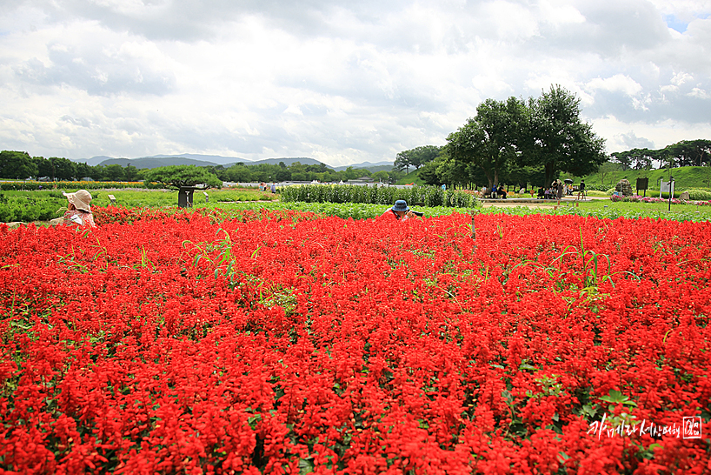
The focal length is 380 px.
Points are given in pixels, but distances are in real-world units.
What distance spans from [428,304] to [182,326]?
208cm

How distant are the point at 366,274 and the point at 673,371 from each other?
271cm

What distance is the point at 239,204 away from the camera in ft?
46.9

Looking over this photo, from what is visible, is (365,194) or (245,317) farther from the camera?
(365,194)

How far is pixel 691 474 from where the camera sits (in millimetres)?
1463

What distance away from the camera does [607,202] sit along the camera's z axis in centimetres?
2295

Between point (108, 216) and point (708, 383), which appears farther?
point (108, 216)

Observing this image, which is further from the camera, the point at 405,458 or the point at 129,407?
the point at 129,407

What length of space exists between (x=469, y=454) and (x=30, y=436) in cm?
200

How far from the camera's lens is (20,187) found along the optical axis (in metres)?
28.0

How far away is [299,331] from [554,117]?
40613mm

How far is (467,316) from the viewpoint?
308cm

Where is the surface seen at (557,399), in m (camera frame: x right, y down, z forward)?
(1.12, 0.89, 2.09)

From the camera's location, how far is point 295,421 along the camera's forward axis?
209 cm

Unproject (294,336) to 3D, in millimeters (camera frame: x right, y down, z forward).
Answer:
(-491, 796, 3100)

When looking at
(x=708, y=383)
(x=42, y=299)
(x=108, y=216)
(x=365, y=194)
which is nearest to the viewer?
(x=708, y=383)

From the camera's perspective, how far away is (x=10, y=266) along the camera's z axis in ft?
15.3

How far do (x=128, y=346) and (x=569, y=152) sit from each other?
39.8m

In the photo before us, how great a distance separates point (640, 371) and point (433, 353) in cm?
119

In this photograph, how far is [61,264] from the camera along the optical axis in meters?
4.90

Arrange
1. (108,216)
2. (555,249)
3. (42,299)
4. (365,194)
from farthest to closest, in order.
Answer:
1. (365,194)
2. (108,216)
3. (555,249)
4. (42,299)

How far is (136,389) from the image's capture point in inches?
91.2

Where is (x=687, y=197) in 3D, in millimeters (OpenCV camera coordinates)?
(20611, -2453, 23011)
